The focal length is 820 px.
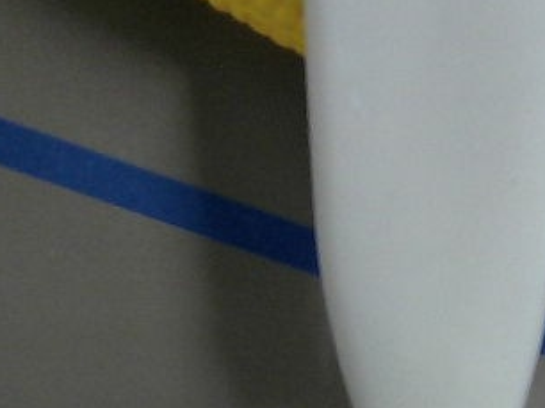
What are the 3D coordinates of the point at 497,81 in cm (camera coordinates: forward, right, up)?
(11.0, 3.0, 1.7)

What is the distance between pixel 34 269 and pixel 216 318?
0.041 m

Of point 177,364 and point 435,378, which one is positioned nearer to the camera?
point 435,378

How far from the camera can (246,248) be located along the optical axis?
18.7cm

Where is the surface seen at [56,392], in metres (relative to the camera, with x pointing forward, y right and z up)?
(0.193, -0.049, -0.044)

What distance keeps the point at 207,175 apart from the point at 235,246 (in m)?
0.017

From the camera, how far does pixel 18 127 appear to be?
0.186 metres

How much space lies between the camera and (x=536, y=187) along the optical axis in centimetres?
11.3

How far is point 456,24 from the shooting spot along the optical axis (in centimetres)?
10.9

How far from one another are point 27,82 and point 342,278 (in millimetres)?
98

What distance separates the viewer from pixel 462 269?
113mm

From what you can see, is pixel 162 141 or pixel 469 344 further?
pixel 162 141

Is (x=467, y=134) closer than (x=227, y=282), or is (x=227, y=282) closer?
(x=467, y=134)

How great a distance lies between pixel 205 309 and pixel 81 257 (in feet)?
0.097

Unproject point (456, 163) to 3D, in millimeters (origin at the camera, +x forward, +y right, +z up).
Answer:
(111, 25, 6)

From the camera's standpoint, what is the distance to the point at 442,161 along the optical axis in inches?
4.37

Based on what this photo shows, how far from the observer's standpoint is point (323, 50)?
114 millimetres

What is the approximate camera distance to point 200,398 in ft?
0.628

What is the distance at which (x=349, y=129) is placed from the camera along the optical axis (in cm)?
11.4

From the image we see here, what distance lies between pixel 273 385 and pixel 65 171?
0.066 meters
